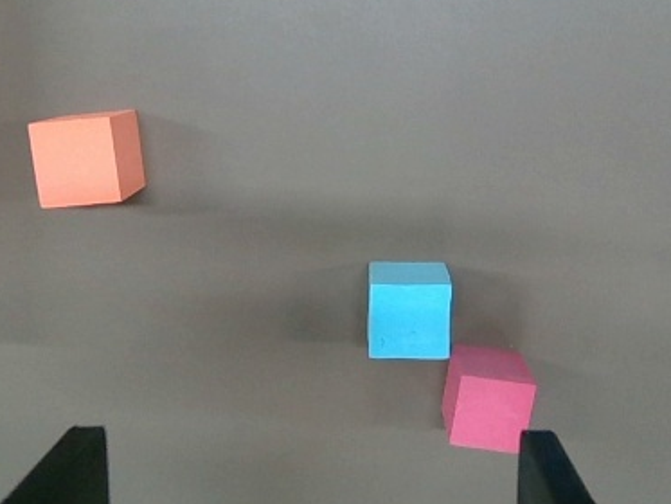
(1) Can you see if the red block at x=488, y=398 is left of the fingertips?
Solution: nope
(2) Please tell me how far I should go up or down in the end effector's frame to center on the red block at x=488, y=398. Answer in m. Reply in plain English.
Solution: The gripper's vertical error to the red block at x=488, y=398, expressed in its own frame, is 0.133 meters down.
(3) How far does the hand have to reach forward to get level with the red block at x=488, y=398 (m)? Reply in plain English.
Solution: In the pointing direction, the distance still to close between the jaws and the red block at x=488, y=398 is 0.354 meters.
